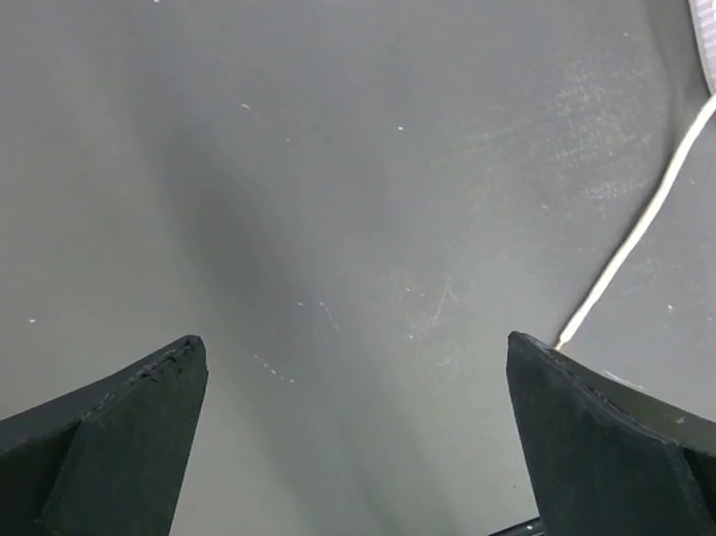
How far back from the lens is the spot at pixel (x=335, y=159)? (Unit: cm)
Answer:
Depth: 28.4 centimetres.
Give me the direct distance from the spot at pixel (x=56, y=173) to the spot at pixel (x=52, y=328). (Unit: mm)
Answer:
It's about 93 millimetres.
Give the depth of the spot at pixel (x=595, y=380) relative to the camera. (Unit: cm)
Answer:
Roughly 11.0 centimetres from the viewpoint.
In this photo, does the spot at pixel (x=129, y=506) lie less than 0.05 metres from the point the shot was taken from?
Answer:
no
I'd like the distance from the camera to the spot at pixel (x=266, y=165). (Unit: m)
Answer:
It's 0.285 metres away.
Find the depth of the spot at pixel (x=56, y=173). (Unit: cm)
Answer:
Looks like 28.6 centimetres.
